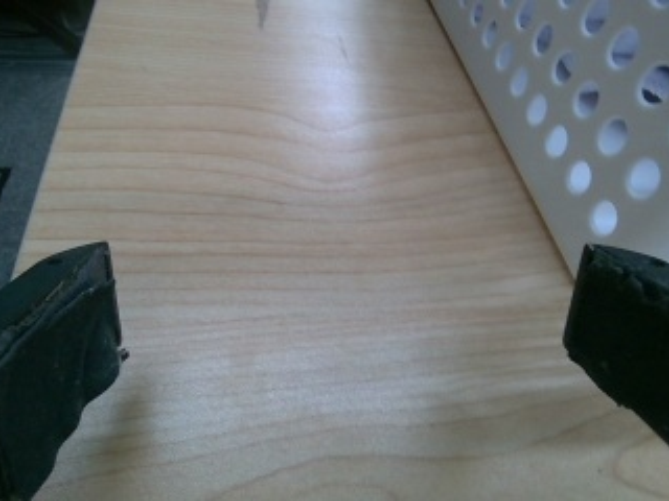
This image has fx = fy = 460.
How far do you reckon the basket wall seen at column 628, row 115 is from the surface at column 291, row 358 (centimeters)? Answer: ~10.3 cm.
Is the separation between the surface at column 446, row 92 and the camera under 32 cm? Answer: Yes.
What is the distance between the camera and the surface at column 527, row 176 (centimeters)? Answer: ~15.9 cm.
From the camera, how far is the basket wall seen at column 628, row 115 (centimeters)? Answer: ~11.9 cm.
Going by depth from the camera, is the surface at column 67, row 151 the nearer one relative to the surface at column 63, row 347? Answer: No.
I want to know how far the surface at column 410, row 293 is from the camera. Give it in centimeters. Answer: ~13.1 cm.
